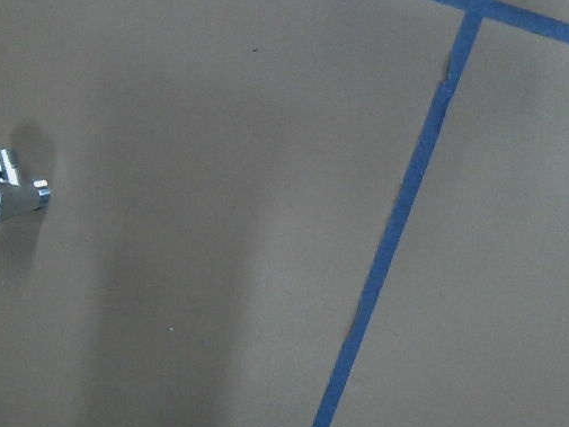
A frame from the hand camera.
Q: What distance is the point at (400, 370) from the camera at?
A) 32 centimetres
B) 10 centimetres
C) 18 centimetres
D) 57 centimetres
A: A
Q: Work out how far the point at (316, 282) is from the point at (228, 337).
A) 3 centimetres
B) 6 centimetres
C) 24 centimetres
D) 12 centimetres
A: B
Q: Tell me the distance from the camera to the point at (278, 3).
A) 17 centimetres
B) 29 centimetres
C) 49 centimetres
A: B
